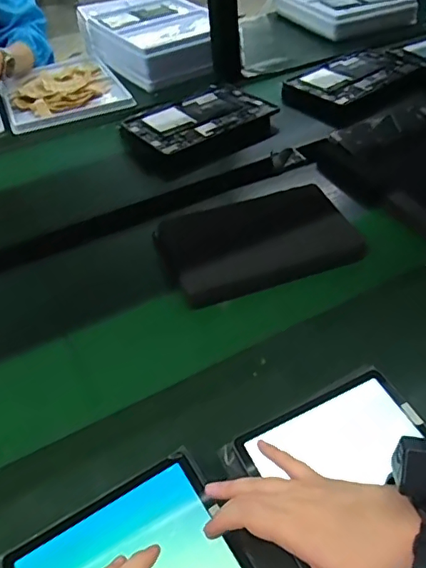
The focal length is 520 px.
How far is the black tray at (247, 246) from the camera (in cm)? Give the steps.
Endpoints: (165, 268), (347, 219)
Real size ≈ 25.4 cm
Apparent size = √((347 - 165)² + (268 - 219)²) = 188 px
Distance = focal length × real size / apparent size = 520 × 25.4 / 188 = 70.3 cm
